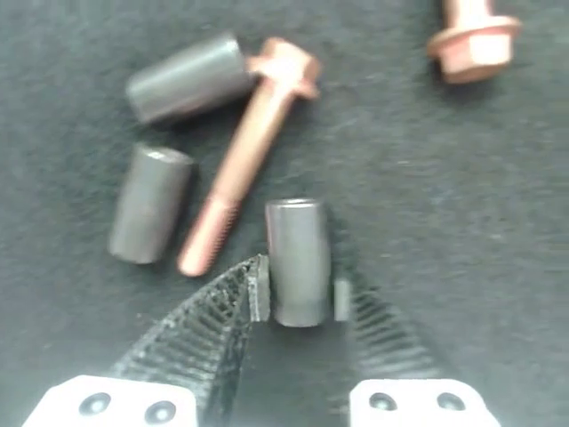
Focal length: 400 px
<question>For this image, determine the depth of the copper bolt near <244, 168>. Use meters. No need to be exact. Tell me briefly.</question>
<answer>The camera sees the copper bolt near <244, 168> at a depth of 0.13 m.</answer>
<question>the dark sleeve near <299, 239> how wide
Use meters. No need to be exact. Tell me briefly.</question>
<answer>In reality, the dark sleeve near <299, 239> is 0.02 m wide.</answer>
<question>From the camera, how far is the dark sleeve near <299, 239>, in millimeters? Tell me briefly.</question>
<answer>Measured from the camera, the dark sleeve near <299, 239> is 115 mm away.</answer>
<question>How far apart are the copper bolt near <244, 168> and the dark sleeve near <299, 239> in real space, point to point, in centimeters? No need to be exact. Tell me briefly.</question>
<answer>distance from the copper bolt near <244, 168> to the dark sleeve near <299, 239> is roughly 3 cm</answer>
